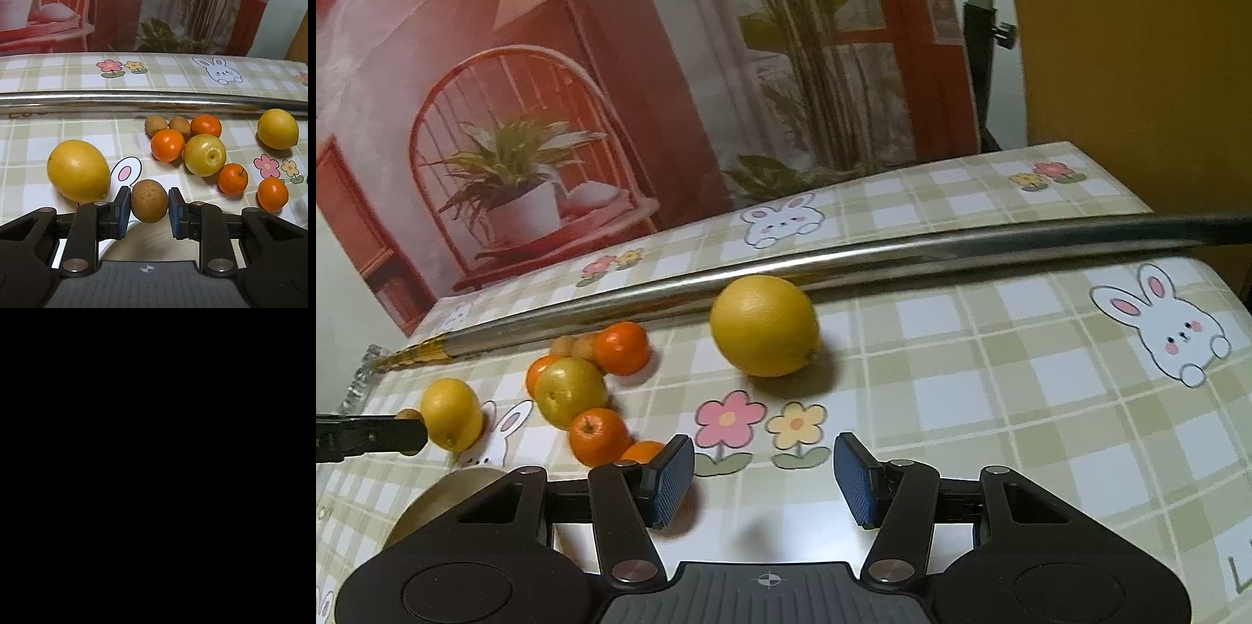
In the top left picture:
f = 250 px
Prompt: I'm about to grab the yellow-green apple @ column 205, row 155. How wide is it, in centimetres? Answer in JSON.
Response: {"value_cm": 4.5}

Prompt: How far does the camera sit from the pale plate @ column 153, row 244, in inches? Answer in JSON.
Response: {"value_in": 7.8}

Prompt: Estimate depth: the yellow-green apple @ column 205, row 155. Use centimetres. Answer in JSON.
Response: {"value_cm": 24.1}

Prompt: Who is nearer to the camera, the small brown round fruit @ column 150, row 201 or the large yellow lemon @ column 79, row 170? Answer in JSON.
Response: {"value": "small brown round fruit"}

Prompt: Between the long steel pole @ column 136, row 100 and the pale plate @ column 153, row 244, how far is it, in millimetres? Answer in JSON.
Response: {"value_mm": 168}

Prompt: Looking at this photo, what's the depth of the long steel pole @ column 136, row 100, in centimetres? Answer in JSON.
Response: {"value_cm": 29.7}

